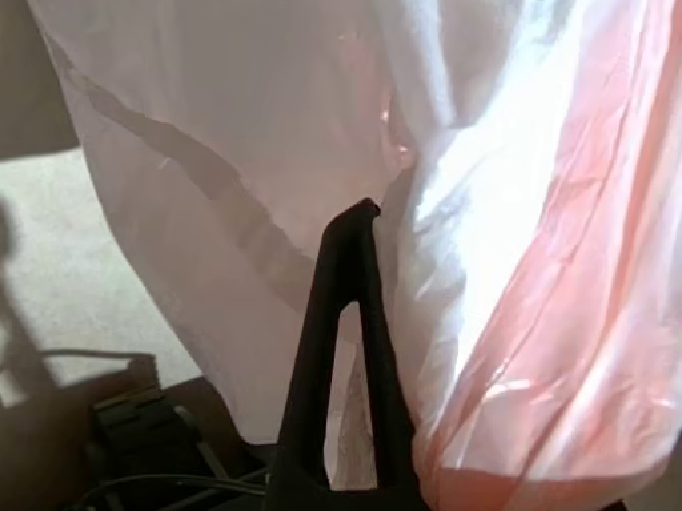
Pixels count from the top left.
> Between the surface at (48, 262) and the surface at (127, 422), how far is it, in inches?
5.0 inches
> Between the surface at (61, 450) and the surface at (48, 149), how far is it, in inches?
9.4 inches
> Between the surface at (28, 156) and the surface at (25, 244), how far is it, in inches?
2.5 inches
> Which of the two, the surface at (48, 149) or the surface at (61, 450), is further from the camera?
the surface at (61, 450)
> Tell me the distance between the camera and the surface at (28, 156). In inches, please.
22.7 inches
